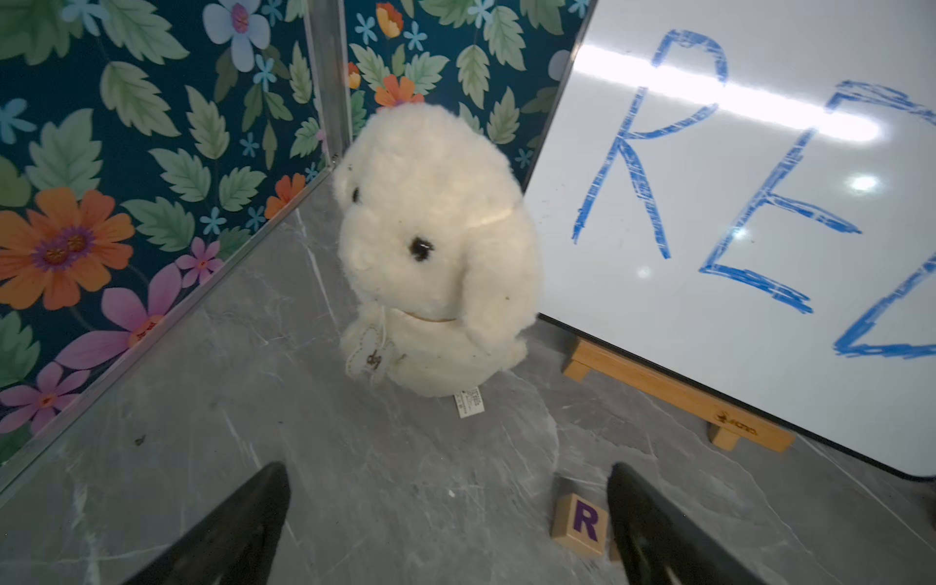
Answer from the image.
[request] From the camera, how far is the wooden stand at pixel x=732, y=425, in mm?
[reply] 289 millimeters
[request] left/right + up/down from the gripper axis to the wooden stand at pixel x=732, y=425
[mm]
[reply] 248 millimeters right, then 139 millimeters down
